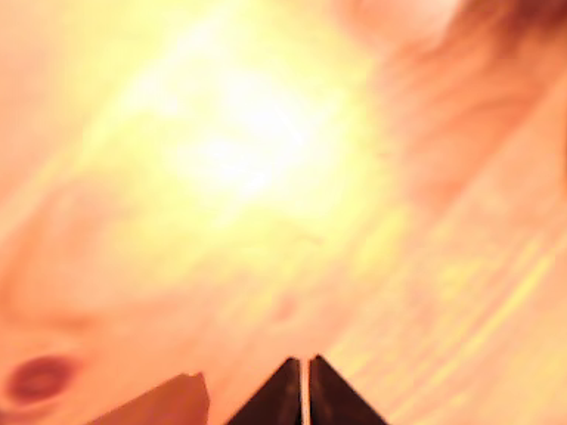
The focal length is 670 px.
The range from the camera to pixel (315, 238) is 7.7 inches.
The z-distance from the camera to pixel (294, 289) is 7.6 inches.
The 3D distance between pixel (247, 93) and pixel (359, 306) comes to 2.8 inches.
